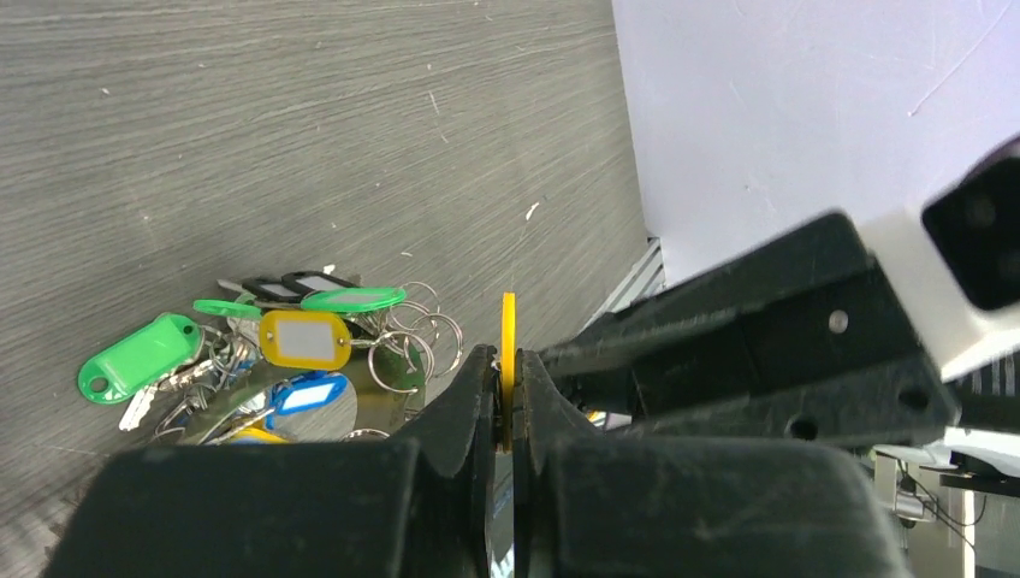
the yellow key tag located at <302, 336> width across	2.1 cm
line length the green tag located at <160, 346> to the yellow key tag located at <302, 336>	8.3 cm
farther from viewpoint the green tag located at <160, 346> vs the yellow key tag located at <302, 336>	the green tag
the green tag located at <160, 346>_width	2.1 cm
